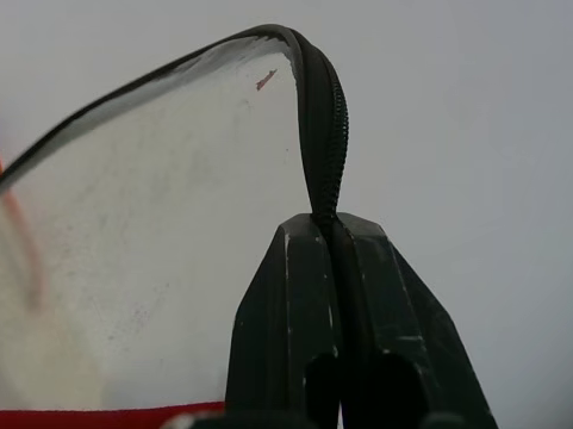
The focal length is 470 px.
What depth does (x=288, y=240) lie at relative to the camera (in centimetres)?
7.8

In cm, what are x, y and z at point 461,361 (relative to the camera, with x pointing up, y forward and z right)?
(-2.0, 6.4, 2.3)

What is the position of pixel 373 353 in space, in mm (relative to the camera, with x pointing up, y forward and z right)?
(-18, 62, 11)

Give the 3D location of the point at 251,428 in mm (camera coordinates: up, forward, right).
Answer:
(-24, 53, -4)

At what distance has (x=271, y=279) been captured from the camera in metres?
0.074

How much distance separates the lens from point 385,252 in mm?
77

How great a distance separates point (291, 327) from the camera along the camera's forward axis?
64mm

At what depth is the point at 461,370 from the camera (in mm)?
63

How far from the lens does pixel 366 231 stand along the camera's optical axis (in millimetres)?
81

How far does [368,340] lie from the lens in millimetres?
63

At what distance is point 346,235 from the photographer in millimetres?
81

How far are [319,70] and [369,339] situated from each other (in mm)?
65

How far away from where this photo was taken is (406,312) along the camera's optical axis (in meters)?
0.067
